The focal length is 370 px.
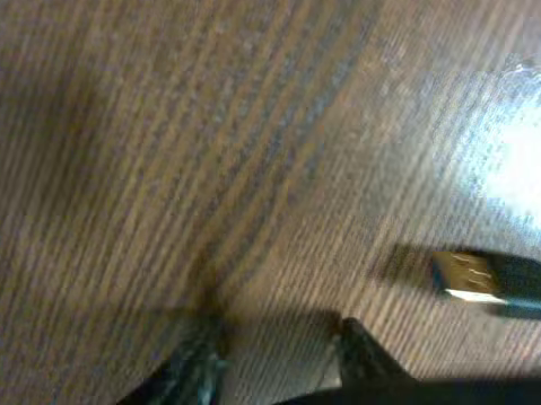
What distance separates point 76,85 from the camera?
9.5 cm

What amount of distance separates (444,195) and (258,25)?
6.3cm

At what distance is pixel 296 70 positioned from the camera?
0.09 metres

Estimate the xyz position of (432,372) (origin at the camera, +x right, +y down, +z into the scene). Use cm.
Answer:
(4.4, 4.6, 9.7)

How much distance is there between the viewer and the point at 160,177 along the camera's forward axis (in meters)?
0.10

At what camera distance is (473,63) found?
3.43 inches

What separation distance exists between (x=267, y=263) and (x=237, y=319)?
0.02 metres

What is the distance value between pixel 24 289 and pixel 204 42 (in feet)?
0.27

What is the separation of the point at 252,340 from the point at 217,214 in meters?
0.04

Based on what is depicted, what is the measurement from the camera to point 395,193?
9.2 cm

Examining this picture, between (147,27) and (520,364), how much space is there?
13.1cm

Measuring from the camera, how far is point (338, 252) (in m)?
0.10

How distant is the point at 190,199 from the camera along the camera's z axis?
96 millimetres

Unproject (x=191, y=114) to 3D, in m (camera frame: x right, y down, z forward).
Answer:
(-0.020, -0.022, 0.094)

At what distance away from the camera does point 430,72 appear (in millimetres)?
88

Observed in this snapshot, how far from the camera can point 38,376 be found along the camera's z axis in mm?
105

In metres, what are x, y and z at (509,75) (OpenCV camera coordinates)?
(0.059, -0.031, 0.087)

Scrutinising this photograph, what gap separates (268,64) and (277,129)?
1.6 cm
